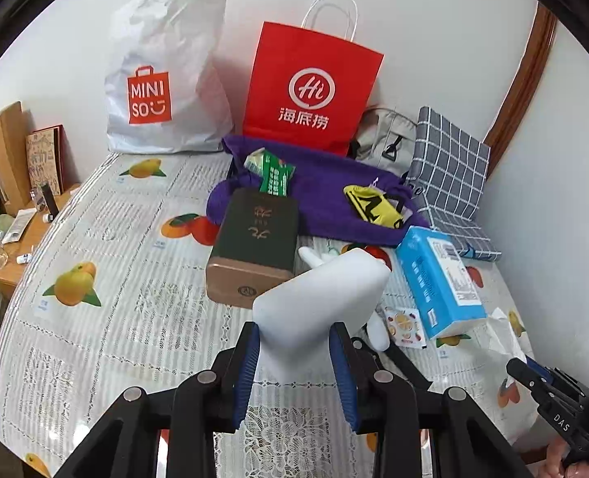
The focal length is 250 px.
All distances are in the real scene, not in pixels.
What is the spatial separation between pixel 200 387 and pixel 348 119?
0.511 metres

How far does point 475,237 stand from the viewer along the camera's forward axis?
18.42 inches

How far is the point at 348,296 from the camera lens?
0.121m

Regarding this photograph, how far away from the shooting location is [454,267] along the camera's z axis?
0.305m

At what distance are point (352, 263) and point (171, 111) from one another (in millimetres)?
380

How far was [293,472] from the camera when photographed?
0.474ft

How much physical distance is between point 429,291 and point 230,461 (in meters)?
0.300

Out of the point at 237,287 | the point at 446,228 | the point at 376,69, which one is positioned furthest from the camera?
the point at 446,228

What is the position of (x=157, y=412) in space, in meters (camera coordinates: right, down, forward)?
(-0.044, 0.053, 0.057)

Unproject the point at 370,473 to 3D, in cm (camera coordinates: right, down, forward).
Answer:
(7.4, 21.7, 15.0)

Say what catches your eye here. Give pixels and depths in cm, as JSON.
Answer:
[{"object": "red paper bag", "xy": [310, 87], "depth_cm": 41.2}, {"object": "white foam block", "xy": [322, 296], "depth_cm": 11.8}, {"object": "white bag", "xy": [163, 75], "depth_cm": 28.7}, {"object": "green packet", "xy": [275, 173], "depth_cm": 38.9}, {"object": "dark green box", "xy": [253, 247], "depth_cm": 23.0}, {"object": "fruit-print cloth", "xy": [114, 309], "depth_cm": 20.5}]

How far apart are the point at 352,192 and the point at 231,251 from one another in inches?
10.77

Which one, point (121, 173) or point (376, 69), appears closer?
point (121, 173)

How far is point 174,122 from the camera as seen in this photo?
357mm

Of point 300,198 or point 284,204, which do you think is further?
point 300,198

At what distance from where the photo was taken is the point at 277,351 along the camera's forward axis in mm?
112

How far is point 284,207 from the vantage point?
285 mm

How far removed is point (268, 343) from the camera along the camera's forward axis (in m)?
0.111
